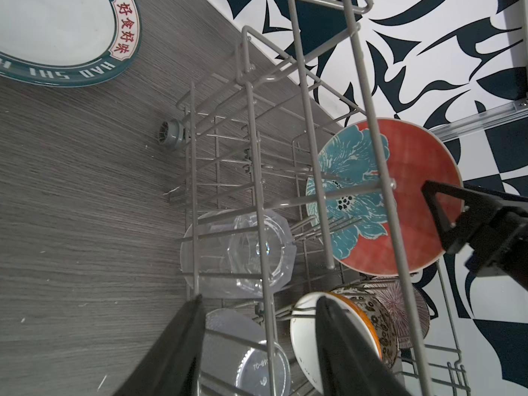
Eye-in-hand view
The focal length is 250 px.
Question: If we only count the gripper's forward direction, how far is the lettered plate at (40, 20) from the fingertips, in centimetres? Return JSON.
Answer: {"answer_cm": 21.9}

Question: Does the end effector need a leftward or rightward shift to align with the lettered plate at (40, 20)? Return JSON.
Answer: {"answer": "left"}

